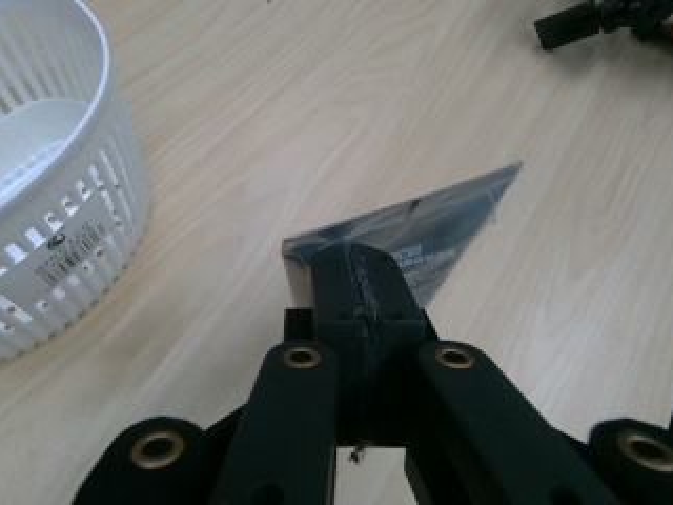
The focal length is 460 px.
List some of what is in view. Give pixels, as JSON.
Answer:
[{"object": "small foil packet", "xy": [411, 238]}]

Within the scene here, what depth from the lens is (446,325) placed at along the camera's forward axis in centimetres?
24.8

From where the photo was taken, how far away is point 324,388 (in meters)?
0.066

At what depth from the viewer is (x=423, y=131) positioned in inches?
12.20

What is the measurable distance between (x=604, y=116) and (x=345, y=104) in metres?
0.188

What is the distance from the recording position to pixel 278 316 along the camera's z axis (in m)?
0.237

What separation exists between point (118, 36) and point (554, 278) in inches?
13.01

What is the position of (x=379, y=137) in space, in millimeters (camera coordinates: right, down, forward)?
(28, -75, 302)

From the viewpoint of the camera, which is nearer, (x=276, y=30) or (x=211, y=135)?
(x=211, y=135)

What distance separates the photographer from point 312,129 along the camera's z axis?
0.298m

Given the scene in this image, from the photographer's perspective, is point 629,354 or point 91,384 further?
point 629,354

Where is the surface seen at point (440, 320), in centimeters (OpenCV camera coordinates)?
(5.5, 3.7, 24.9)

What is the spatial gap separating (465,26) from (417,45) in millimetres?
51

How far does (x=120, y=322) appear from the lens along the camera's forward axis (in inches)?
8.82

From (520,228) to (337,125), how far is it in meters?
0.132

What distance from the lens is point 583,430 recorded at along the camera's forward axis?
233 mm

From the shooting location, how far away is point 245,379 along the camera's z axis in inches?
8.66

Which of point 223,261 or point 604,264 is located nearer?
point 223,261
